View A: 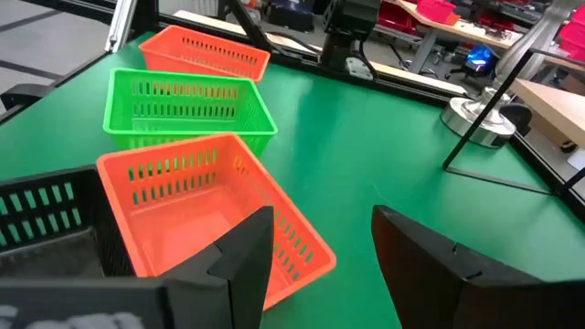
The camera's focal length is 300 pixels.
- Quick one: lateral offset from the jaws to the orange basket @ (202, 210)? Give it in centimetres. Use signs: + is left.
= +9.2
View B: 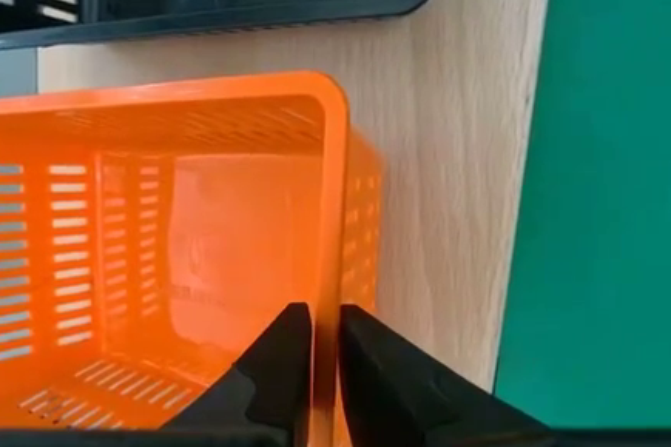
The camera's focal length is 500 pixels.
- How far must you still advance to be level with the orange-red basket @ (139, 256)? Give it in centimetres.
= 9.3
